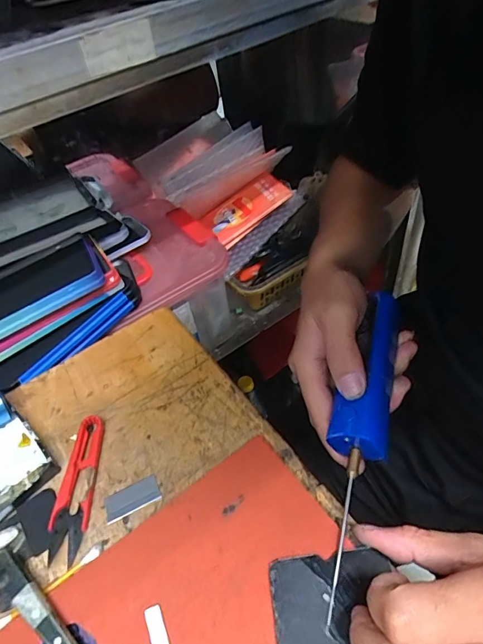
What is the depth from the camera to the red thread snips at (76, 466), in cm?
29.4
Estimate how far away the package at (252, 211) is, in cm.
62.9
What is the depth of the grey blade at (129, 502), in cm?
28.9
